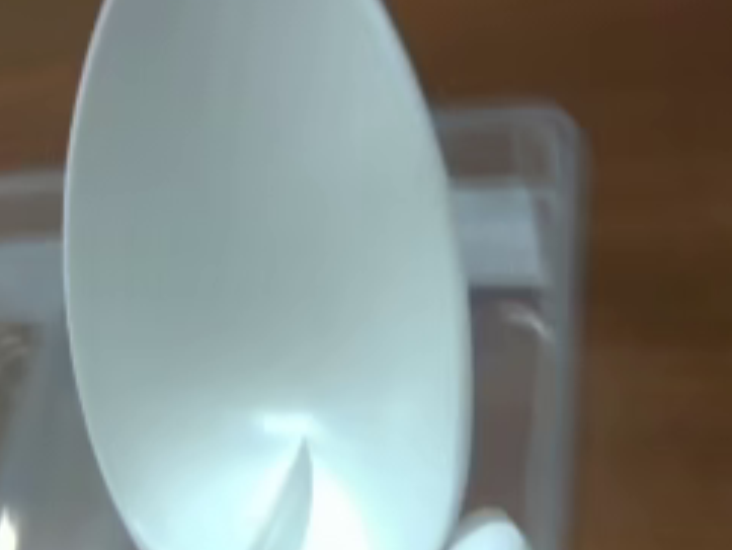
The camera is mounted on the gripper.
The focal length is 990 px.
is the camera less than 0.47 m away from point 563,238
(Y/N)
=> Y
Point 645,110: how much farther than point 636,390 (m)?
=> 0.079 m
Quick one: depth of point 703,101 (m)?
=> 0.451 m
